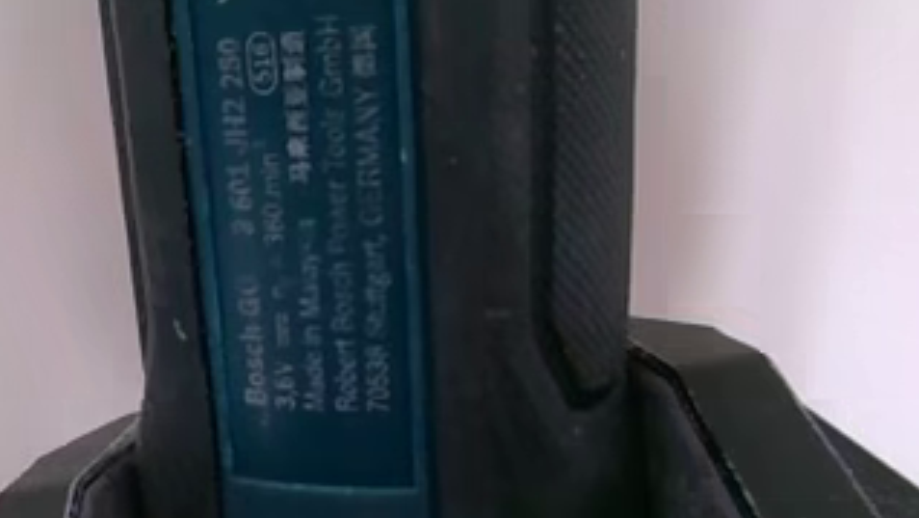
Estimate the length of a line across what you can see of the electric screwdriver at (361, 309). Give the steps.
Physical size ≈ 3.2 cm
Edges: (141, 311), (627, 308)
Apparent size = √((627 − 141)² + (311 − 308)²) = 486 px
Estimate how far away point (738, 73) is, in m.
0.094
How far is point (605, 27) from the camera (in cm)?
6.9
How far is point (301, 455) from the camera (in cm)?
7.2
